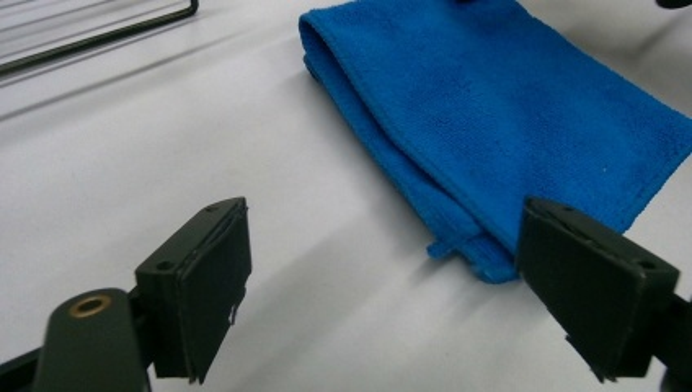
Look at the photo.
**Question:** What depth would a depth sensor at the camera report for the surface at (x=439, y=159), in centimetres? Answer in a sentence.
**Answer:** The distance from the camera to the surface at (x=439, y=159) is 15.6 cm.

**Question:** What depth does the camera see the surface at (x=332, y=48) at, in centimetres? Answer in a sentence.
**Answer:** The distance from the camera to the surface at (x=332, y=48) comes out to 16.7 cm.

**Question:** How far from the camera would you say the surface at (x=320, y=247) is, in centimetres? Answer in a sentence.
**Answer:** The surface at (x=320, y=247) appears at a camera distance of 14.3 cm.

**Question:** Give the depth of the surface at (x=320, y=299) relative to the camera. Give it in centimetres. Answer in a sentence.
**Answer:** The picture puts the surface at (x=320, y=299) at a depth of 13.4 cm.

